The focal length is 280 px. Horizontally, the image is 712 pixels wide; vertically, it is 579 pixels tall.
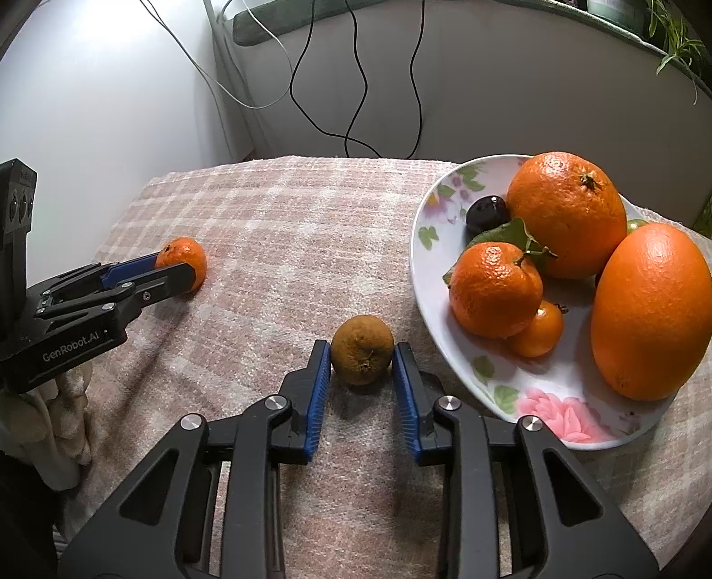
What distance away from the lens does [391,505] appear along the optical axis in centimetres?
9.2

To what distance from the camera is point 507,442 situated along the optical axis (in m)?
0.064

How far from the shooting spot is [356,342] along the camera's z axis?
112 millimetres

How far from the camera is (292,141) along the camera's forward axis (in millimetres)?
521

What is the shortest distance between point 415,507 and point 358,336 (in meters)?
0.080

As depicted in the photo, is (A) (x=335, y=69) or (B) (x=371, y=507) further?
(A) (x=335, y=69)

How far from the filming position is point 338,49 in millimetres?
333

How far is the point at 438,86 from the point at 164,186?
445 millimetres

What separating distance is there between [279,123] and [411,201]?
17.85 inches

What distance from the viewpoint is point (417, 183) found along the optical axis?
200 millimetres

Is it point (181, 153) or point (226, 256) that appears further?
point (181, 153)

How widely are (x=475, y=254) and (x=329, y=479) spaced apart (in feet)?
0.364

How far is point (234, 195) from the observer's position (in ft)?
0.756

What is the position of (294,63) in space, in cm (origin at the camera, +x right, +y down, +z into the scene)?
(-11.1, -39.7, 36.9)

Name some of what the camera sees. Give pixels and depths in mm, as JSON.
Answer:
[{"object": "dark plum", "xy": [487, 214], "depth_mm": 128}, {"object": "little brown fruit", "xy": [361, 358], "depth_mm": 111}, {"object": "flowered plate", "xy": [430, 205], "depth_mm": 136}, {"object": "leafy mandarin", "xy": [495, 297], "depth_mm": 86}]

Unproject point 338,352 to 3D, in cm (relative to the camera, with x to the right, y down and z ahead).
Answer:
(-0.7, 2.6, 11.5)

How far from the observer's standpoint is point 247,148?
542 millimetres

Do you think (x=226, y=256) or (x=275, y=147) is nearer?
(x=226, y=256)
